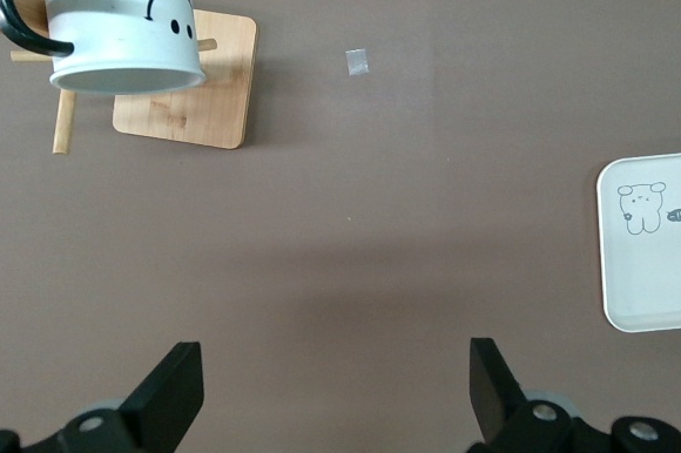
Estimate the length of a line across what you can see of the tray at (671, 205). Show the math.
Physical span ≈ 21.7 cm
Edges: (667, 155), (675, 327)
Span in pixels = √((675 - 667)² + (327 - 155)²) = 172 px
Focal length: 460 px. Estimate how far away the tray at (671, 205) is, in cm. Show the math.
Distance from the camera = focal length × physical span / span in pixels = 460 × 21.7 / 172 = 58.0 cm
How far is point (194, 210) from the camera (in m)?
0.566
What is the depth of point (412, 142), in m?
0.557
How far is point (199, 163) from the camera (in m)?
0.563
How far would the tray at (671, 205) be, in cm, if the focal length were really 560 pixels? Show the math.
Distance from the camera = focal length × physical span / span in pixels = 560 × 21.7 / 172 = 70.7 cm
